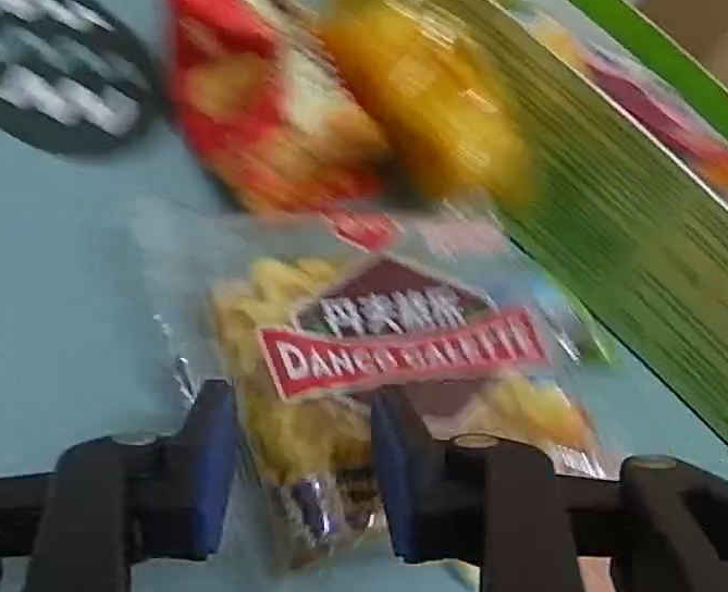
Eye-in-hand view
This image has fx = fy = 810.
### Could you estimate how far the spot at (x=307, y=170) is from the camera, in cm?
23.8 cm

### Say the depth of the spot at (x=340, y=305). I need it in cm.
16.5 cm

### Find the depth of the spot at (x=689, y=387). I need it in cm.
30.7 cm

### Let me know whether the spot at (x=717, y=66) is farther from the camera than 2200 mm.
no

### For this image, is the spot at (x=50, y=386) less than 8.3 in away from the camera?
yes

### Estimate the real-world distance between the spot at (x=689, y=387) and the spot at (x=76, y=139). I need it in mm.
245 mm

